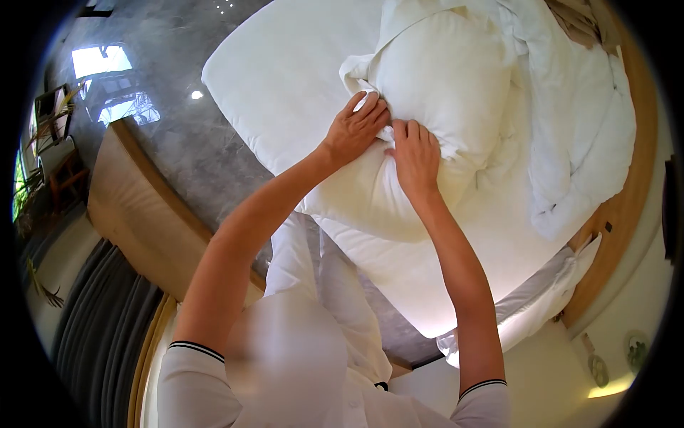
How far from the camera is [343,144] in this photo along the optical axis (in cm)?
40.8

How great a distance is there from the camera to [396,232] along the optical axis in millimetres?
552

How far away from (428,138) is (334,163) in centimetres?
18.8

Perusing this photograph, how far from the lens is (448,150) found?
1.234 feet

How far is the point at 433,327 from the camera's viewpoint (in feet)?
3.71

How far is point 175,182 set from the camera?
1.05m

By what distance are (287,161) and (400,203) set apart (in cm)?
29.7

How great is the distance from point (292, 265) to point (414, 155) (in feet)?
1.48

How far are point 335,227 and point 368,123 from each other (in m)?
0.33

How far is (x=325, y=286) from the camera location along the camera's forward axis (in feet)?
2.41

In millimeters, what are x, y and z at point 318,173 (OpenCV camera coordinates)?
(-52, -67, 390)

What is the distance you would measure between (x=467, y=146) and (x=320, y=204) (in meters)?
0.33

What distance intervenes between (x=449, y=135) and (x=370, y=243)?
422 millimetres

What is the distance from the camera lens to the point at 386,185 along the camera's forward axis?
460mm

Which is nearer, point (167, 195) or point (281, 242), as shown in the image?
point (281, 242)

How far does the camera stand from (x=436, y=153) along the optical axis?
0.38 meters

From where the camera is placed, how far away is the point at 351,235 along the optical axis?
2.155ft

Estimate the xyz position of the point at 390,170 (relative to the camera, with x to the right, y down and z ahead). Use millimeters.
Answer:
(93, -86, 463)

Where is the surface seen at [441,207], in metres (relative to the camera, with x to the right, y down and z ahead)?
(0.172, -0.005, 0.371)
